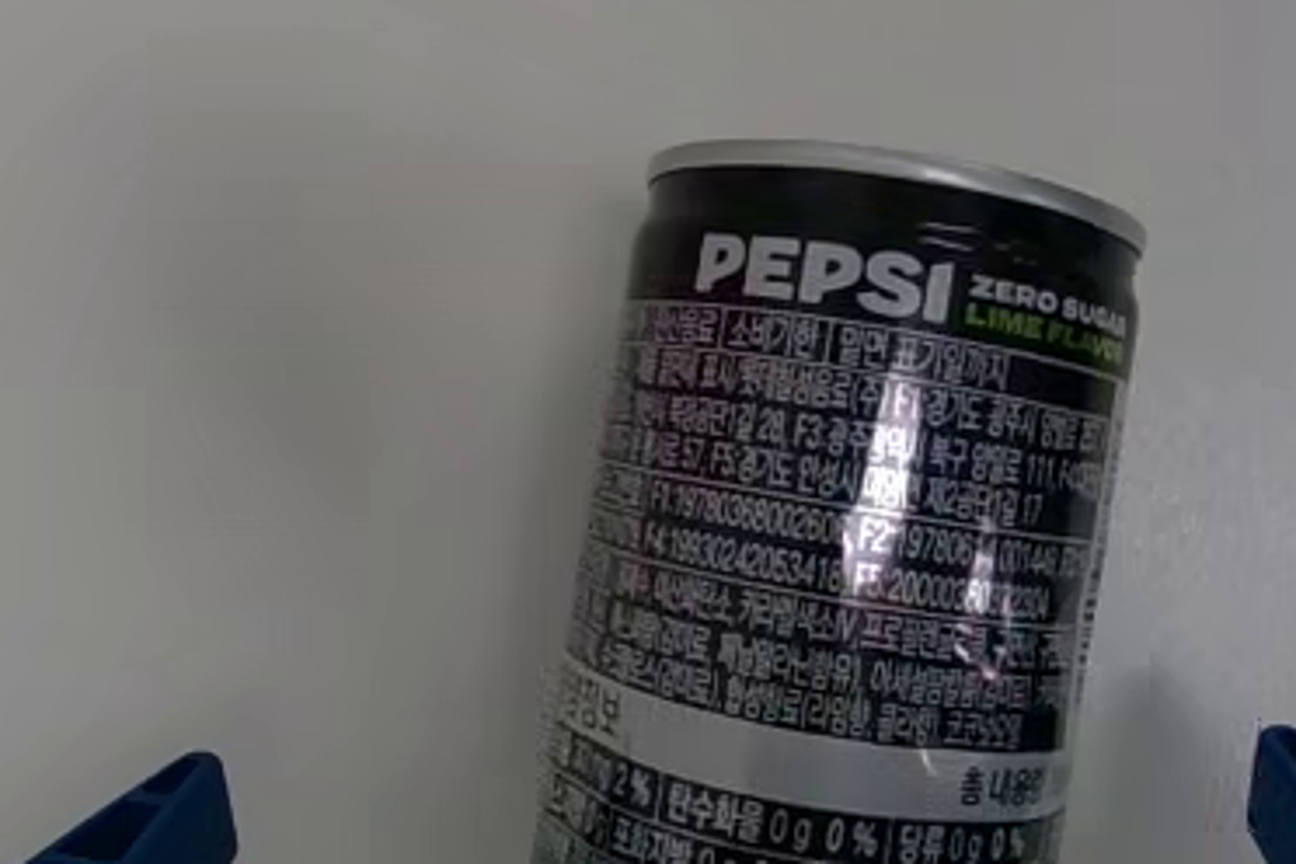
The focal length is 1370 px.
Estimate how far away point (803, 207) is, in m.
0.123
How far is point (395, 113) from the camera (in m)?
0.172
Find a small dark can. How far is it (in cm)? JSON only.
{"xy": [827, 740], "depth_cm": 11.9}
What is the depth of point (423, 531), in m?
0.169
